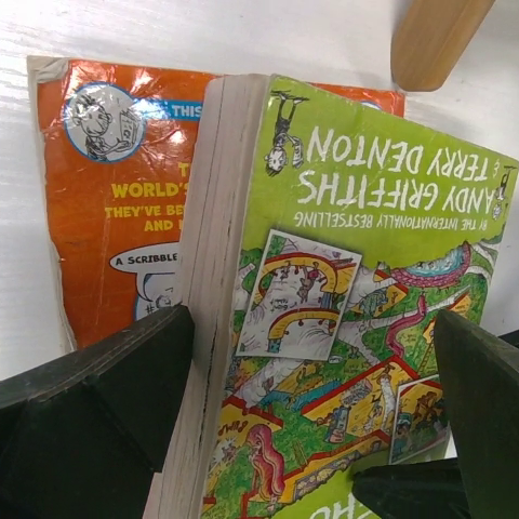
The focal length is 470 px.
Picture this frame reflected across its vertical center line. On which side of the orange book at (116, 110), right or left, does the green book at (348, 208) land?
left
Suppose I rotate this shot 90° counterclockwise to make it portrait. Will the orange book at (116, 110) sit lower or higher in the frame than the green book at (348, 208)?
lower
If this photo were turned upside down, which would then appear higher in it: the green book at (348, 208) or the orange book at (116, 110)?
the green book
